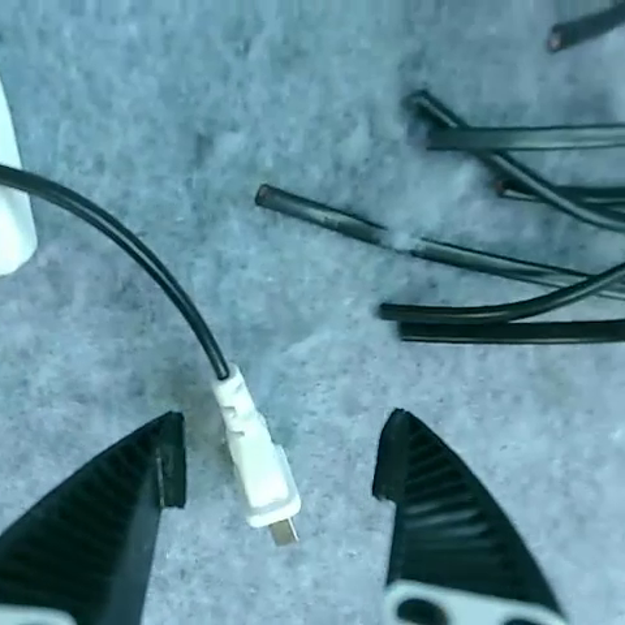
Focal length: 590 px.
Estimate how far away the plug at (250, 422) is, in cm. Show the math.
Physical size ≈ 4.0 cm
Edge pixels: (236, 366), (277, 522)
Apparent size = √((277 - 236)² + (522 - 366)²) = 161 px
Depth = focal length · physical size / apparent size = 590 · 4.0 / 161 = 14.7 cm
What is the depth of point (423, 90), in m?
0.136
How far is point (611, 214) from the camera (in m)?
0.150
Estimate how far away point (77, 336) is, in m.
0.144
